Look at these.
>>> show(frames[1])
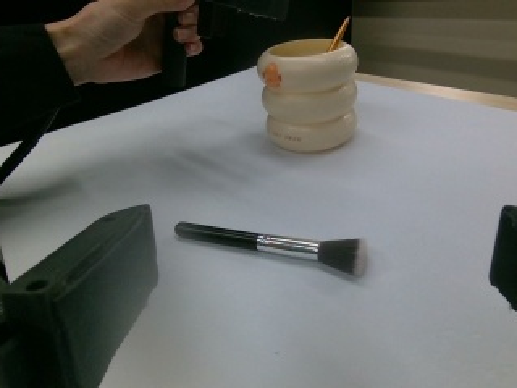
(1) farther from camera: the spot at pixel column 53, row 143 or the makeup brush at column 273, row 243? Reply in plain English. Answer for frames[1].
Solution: The more distant is the spot at pixel column 53, row 143.
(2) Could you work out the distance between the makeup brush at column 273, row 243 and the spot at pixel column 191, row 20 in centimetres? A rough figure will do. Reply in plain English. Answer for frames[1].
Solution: Roughly 23 centimeters.
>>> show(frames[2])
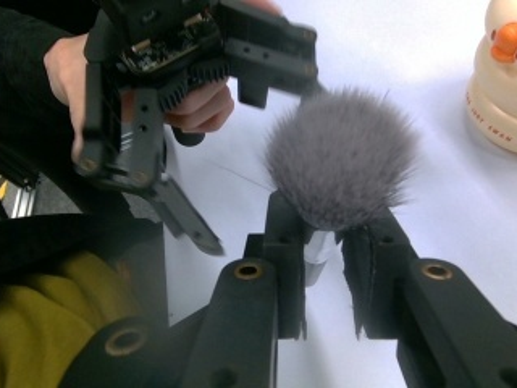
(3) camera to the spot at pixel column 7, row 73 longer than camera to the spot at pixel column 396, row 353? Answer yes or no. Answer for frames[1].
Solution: Yes.
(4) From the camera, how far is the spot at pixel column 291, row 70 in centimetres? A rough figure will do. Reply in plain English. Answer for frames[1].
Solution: That's 32 centimeters.
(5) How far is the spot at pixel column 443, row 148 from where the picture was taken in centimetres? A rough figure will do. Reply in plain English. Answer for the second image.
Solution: It's about 26 centimeters away.
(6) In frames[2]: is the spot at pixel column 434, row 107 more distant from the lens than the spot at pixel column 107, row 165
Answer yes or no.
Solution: Yes.
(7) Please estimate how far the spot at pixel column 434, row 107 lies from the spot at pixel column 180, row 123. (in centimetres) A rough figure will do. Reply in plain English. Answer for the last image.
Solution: 21 centimeters or so.
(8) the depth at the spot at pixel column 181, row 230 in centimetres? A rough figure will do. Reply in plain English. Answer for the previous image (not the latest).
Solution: 28 centimeters, roughly.
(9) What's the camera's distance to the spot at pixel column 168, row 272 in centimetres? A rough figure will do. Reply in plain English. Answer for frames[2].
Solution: About 27 centimeters.
